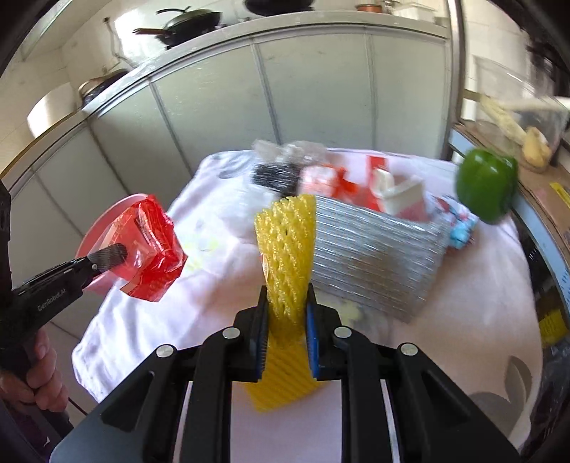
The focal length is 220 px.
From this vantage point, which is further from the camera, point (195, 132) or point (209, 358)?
point (195, 132)

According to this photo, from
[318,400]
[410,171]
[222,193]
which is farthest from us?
[222,193]

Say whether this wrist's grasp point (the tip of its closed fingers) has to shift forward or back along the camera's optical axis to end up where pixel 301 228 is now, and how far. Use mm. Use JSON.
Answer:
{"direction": "back", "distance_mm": 20}

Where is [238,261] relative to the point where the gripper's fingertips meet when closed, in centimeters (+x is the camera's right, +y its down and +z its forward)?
(-5.2, -0.8, 10.2)

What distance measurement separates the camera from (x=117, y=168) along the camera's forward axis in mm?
770

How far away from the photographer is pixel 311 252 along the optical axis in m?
0.110

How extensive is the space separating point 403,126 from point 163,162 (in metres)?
1.050

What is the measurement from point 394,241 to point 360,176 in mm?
158

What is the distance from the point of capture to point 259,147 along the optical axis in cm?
28.3

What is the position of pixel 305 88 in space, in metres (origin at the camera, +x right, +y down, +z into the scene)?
(0.068, -0.518, 0.648)

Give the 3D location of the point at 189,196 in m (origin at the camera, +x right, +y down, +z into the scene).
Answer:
(-0.153, -0.061, 0.322)

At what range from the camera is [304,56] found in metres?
0.555

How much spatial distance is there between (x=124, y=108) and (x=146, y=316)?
2.802 ft

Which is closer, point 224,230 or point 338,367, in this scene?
point 338,367

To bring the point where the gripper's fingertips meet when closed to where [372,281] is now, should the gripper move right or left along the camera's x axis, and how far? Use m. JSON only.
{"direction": "right", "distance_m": 0.067}

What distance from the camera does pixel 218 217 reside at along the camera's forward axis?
28.5 centimetres

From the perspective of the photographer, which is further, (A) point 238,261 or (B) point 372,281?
(A) point 238,261

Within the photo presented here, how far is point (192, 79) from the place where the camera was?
57.6cm

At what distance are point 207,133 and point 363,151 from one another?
672 millimetres

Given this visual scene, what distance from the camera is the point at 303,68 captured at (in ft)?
1.934

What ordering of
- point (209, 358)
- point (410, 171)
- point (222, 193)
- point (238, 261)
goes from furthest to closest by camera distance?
point (222, 193) > point (410, 171) > point (238, 261) > point (209, 358)

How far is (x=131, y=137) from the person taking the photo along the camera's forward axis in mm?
683

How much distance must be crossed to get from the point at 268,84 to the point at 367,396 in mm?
819

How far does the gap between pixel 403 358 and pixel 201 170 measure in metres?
0.393

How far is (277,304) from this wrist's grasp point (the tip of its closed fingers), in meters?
0.025

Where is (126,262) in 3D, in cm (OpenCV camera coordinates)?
(-12.9, 2.2, 14.3)

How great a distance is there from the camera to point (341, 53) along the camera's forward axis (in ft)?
1.790
